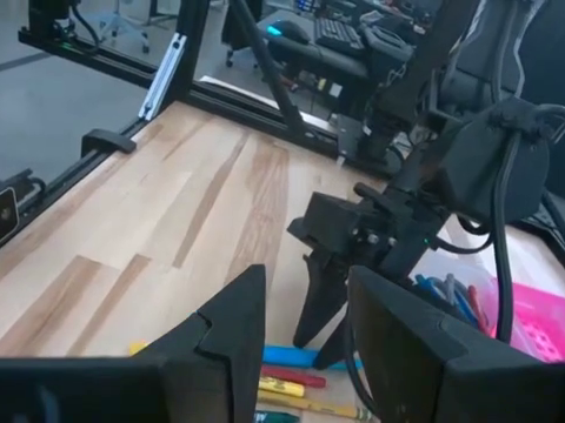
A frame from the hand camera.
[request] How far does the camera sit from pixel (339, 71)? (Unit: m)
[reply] ~1.158 metres
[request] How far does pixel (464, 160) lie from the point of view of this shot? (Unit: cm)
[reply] ~23.4 centimetres
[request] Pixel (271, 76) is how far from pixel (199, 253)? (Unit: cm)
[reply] ~36.0 centimetres
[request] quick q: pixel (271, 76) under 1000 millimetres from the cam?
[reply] yes
